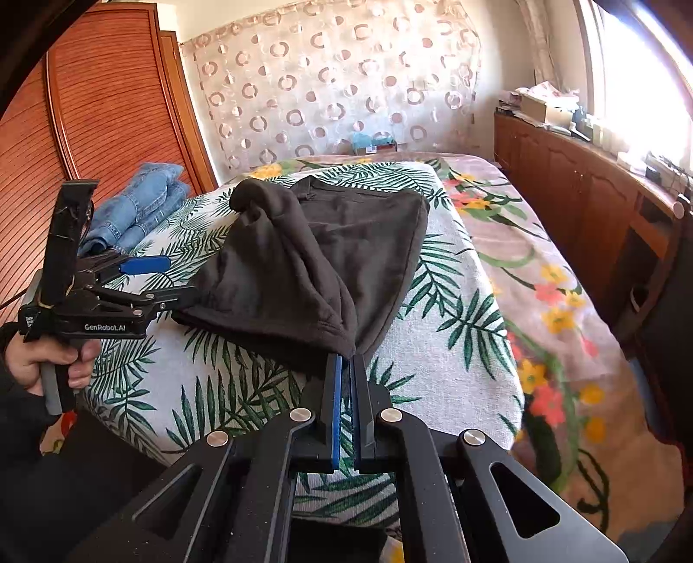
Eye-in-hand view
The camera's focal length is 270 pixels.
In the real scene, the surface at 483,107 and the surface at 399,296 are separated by 215.2 centimetres, point to point.
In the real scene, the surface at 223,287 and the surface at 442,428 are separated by 17.1 centimetres, point to point.
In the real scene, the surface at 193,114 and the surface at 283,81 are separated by 85.8 centimetres, point to point.
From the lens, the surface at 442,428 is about 11.0 centimetres away.
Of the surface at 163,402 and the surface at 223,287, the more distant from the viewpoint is the surface at 223,287.
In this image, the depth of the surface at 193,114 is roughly 166.1 centimetres.
